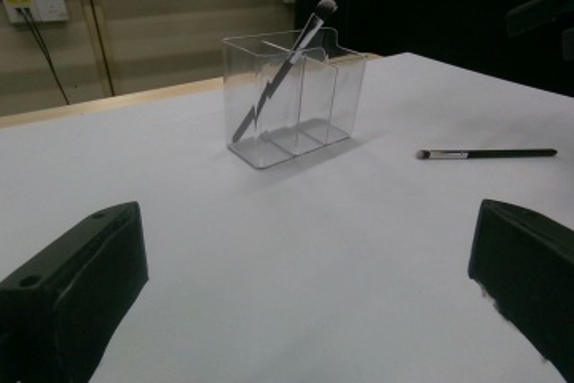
Operator: Tell me the width of the organiser in the real world. Answer in a sentence.
Robot: Side to side, the width of the organiser is about 13.0 centimetres.
Operator: Give me the range from the camera to the makeup brush. Answer in a sentence.
Robot: The image puts the makeup brush at a depth of 25.9 centimetres.
Operator: What distance separates the makeup brush seen at (x=313, y=27) from the organiser seen at (x=290, y=122)? Answer in a sentence.
Robot: A string stretched from the makeup brush seen at (x=313, y=27) to the organiser seen at (x=290, y=122) would measure 7.7 centimetres.
